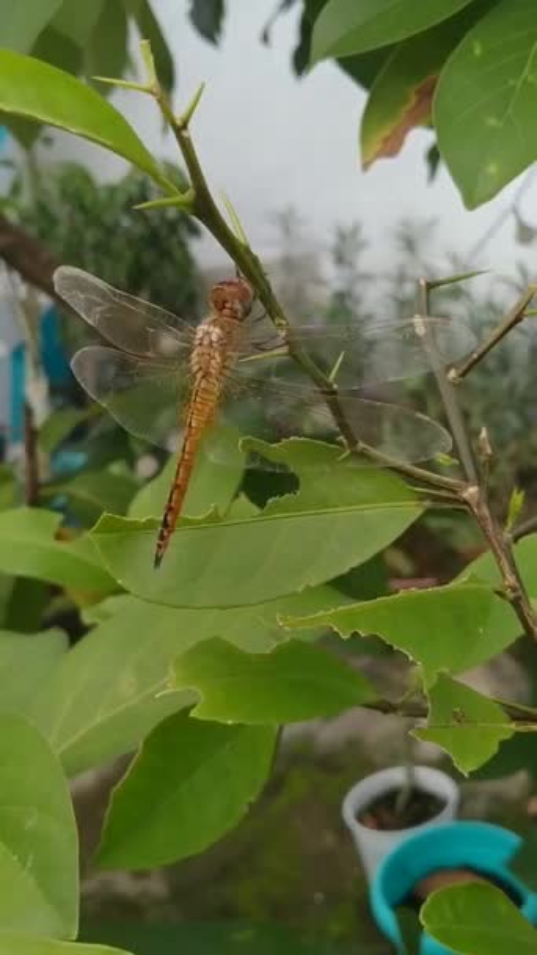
**Is the dragonfly at [248, 376] small enough across to fit a 2 inches opening? Reply YES or NO.**
NO

**Give your best guess for how wide the green leaf at [267, 537] is. Tell me briefly.**
Just about 1.1 inches.

**Which one is closer up, the dragonfly at [248, 376] or the thin branch at [267, 292]? Answer in a sentence.**
The thin branch is in front.

